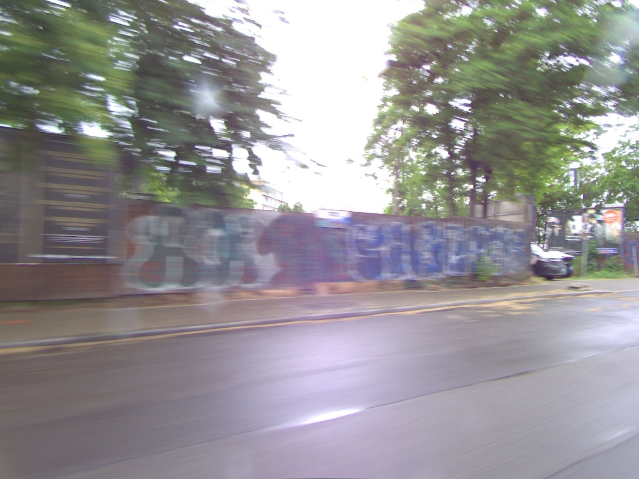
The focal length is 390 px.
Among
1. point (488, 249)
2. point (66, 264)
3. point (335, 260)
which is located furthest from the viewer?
point (488, 249)

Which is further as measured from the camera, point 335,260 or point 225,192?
point 335,260

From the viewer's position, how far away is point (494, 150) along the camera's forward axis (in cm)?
1387

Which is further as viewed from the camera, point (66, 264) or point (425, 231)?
point (425, 231)

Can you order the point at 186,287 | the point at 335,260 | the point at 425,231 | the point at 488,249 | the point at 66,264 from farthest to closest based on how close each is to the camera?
the point at 488,249
the point at 425,231
the point at 335,260
the point at 186,287
the point at 66,264

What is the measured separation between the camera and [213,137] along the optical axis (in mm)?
9522

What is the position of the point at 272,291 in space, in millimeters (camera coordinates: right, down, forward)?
(-1169, 1254, 9757)

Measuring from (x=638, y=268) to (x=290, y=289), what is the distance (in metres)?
21.3

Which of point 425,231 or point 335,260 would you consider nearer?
point 335,260

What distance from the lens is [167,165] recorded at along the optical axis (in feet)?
30.1

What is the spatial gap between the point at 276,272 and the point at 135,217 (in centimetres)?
370

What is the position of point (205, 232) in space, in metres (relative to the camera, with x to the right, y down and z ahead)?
(-2.81, -0.17, 9.75)

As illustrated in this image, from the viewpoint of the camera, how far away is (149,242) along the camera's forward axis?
9148mm

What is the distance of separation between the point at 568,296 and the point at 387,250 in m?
5.23

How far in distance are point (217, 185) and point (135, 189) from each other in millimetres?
1840

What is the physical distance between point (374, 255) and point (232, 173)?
498 centimetres

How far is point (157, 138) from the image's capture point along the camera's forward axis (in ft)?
31.0

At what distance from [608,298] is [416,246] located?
5448 millimetres

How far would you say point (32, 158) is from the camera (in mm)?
8053

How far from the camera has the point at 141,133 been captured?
9111 millimetres

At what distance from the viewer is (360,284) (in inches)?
469

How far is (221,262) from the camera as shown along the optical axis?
9.96 m

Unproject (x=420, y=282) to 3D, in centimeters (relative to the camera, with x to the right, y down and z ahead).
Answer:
(336, 137, 1298)
